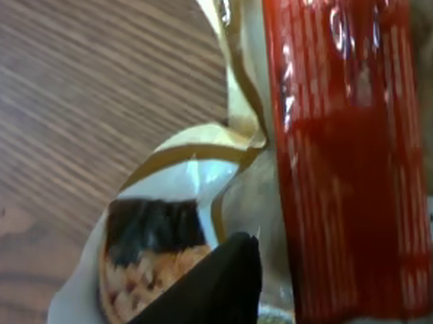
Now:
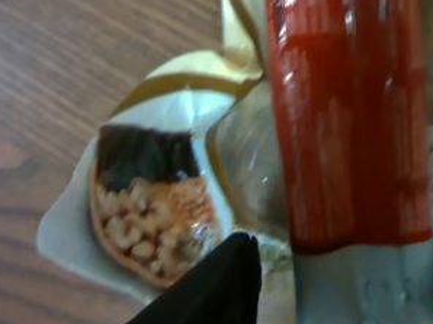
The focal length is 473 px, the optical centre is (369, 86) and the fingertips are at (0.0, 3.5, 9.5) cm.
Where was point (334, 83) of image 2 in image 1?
[337, 164]
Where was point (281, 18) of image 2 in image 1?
[285, 102]
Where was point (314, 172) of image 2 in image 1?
[318, 250]
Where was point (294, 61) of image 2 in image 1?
[298, 143]
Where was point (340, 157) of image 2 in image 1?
[344, 234]
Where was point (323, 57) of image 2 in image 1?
[325, 139]
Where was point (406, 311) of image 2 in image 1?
out of view
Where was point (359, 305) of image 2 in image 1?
out of view
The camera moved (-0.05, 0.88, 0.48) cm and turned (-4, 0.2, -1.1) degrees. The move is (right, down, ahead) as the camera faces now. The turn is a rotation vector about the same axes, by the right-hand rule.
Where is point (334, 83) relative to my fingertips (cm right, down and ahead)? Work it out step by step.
Match in image 1: (337, 164)
Lens distortion: small
With the camera's turn undone = (337, 164) rotated by (4, -0.2, 1.1) degrees = (334, 130)
Shift in y = 130 - 83 = 47 px
Pixels from centre = 130 - 86 = 44 px
Depth = (focal length × move down - pixels from centre × move ahead) / shift = (473 × 0.88 - 44 × 0.48) / 47 = (416.24 - 21.12) / 47 = 395.12 / 47 = 8.4 cm
Right of the camera = (x - centre x) × depth / focal length = (334 - 369) × 8.4 / 473 = -0.6 cm
Down from the camera = (y - centre y) × depth / focal length = (83 - 86) × 8.4 / 473 = -0.1 cm
From the fingertips = (right, down, depth) - fingertips = (-0.6, -0.1, 8.4) - (0.0, 3.5, 9.5) = (-0.6, -3.6, -1.1) cm
If I closed now, would that point be between the fingertips? no
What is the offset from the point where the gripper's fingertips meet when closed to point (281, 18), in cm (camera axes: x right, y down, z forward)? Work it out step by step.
Match in image 1: (285, 102)
Lens distortion: small
With the camera's turn undone = (285, 102) rotated by (4, -0.2, 1.1) degrees = (283, 67)
Shift in y = 67 - 18 = 49 px
Pixels from centre = 67 - 86 = -19 px
Depth = (focal length × move down - pixels from centre × move ahead) / shift = (473 × 0.88 - (-19) × 0.48) / 49 = (416.24 - (-9.12)) / 49 = 425.36 / 49 = 8.7 cm
Right of the camera = (x - centre x) × depth / focal length = (281 - 369) × 8.7 / 473 = -1.6 cm
Down from the camera = (y - centre y) × depth / focal length = (18 - 86) × 8.7 / 473 = -1.3 cm
From the fingertips = (right, down, depth) - fingertips = (-1.6, -1.3, 8.7) - (0.0, 3.5, 9.5) = (-1.6, -4.8, -0.8) cm
If I closed now, would that point be between the fingertips? no
